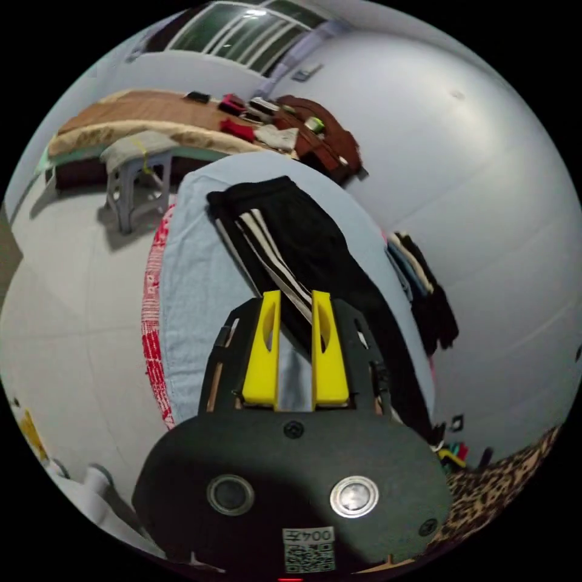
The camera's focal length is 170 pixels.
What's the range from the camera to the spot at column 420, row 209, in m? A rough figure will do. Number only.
0.85
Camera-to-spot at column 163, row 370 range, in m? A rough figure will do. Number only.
0.12
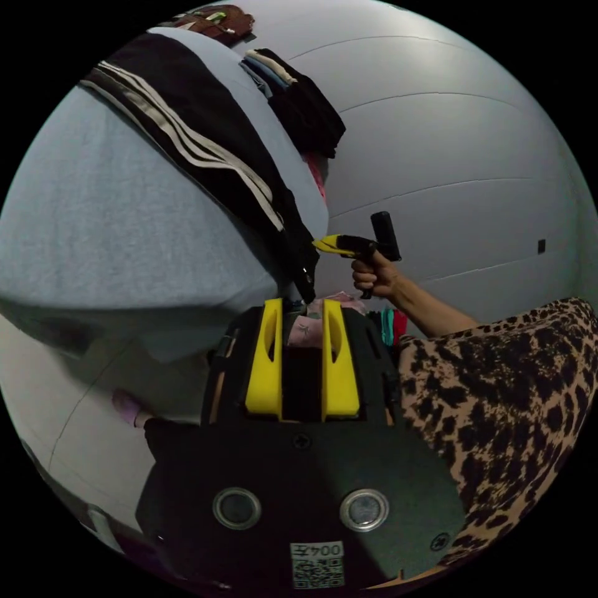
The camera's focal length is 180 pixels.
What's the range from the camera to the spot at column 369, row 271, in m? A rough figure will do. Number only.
0.33
